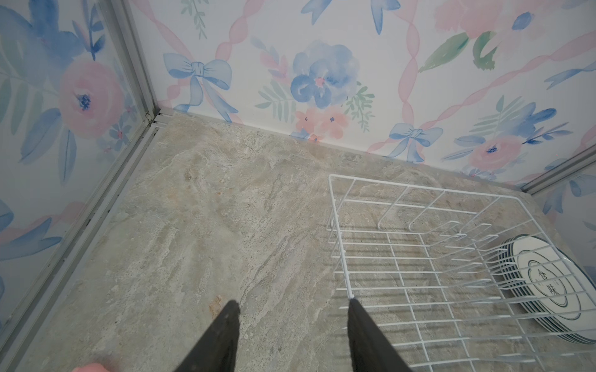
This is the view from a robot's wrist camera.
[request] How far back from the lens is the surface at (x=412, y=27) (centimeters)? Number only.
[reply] 39.7
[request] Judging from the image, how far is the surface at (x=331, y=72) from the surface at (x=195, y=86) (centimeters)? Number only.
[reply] 31.4
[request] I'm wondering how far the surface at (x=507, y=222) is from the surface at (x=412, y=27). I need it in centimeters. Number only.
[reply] 55.6
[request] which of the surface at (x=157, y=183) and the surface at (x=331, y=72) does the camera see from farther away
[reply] surface at (x=331, y=72)
